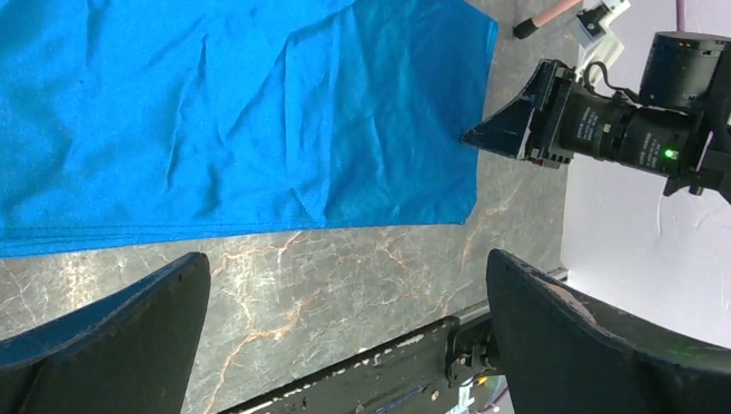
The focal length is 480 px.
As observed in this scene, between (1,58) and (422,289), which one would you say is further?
(422,289)

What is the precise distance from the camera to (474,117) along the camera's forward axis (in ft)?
1.821

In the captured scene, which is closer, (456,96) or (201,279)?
(201,279)

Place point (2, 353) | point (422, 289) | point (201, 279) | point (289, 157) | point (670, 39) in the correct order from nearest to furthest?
point (2, 353), point (201, 279), point (289, 157), point (670, 39), point (422, 289)

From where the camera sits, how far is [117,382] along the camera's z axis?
89mm

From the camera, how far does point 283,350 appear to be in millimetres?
375

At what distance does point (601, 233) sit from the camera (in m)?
0.826

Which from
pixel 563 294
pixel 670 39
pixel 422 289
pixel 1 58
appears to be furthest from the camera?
pixel 422 289

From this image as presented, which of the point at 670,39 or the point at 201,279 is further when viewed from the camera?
the point at 670,39

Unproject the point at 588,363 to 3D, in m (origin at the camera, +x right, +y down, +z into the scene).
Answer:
(0.039, 0.027, 0.086)

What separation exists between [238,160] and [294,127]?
5.4 cm

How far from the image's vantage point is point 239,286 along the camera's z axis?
0.336m

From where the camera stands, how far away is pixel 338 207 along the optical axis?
40.0 centimetres

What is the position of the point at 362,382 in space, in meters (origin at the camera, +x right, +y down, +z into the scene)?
(-0.004, 0.165, 0.456)

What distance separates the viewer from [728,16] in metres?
0.690

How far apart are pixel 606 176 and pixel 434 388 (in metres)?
0.485

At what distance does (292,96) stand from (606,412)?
1.008 ft

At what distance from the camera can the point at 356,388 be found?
0.449 metres

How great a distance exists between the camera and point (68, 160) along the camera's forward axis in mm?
242

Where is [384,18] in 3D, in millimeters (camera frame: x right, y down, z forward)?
(16, -164, 416)

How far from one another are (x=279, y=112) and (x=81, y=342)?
0.280 meters

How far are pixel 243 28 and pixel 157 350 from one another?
0.255m

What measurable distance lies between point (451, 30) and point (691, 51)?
0.698ft
